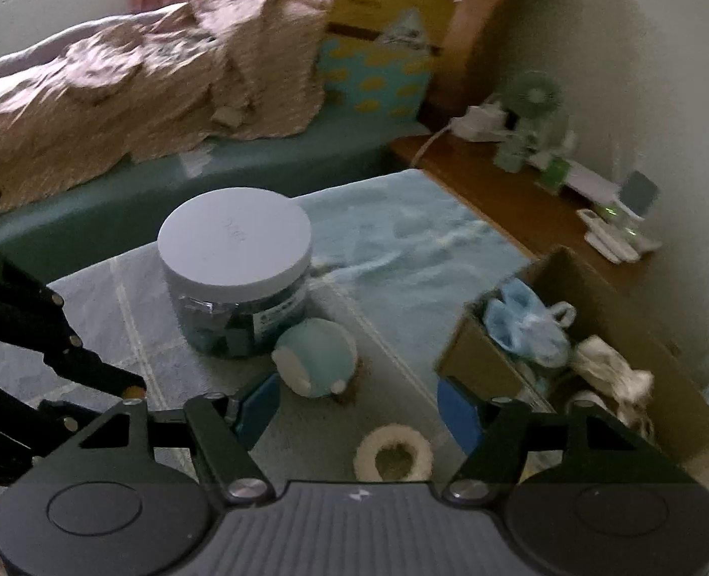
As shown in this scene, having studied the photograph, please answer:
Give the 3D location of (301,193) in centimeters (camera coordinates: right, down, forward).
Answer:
(-9.6, -17.0, 66.3)

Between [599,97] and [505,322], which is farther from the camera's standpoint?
[599,97]

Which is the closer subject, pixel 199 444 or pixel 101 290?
pixel 199 444

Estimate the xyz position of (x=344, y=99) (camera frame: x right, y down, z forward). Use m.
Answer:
(-0.023, -0.408, 0.746)

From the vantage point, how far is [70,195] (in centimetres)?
46.5

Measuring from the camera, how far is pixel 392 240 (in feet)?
1.16

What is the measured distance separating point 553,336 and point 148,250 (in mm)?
321

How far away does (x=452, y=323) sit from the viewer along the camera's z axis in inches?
11.59

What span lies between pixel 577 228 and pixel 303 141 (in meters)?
0.52

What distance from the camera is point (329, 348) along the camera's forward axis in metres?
0.21

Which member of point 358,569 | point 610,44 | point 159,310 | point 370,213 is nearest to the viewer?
point 358,569

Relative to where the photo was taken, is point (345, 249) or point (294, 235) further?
point (345, 249)

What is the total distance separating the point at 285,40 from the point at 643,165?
812 mm

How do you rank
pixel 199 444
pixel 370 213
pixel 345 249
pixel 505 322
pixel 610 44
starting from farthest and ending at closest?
pixel 610 44 > pixel 370 213 > pixel 345 249 > pixel 505 322 > pixel 199 444

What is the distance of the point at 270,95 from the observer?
26.36 inches

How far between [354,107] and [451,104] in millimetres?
216

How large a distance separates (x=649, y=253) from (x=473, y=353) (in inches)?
26.42

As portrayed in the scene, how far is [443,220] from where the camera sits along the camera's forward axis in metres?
0.39

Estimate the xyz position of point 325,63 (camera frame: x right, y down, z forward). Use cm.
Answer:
(-6.3, -47.4, 69.2)

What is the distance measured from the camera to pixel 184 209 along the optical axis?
23.2cm

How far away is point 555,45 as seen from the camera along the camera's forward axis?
0.66m

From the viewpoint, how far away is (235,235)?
0.22 meters

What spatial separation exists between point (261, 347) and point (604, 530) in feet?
0.73
